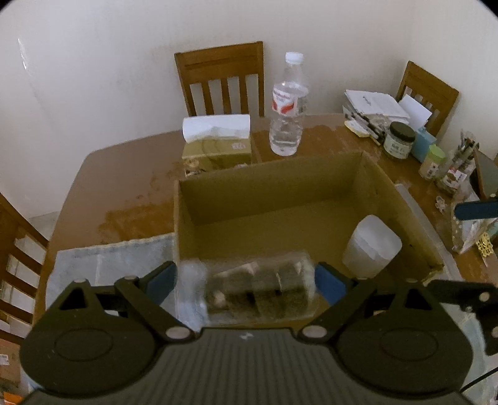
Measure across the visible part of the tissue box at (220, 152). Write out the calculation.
Physical span ≈ 13.0 cm
Edges: (182, 160), (251, 147)
Span in pixels = √((251 - 182)² + (160 - 147)²) = 70 px
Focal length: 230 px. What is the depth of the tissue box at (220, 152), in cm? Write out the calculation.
Distance = focal length × physical span / span in pixels = 230 × 13.0 / 70 = 42.7 cm
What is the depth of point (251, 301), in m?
0.113
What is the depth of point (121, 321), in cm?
6.0
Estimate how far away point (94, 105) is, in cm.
86.8
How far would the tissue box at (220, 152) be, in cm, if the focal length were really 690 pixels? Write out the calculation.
Distance = focal length × physical span / span in pixels = 690 × 13.0 / 70 = 128.1 cm
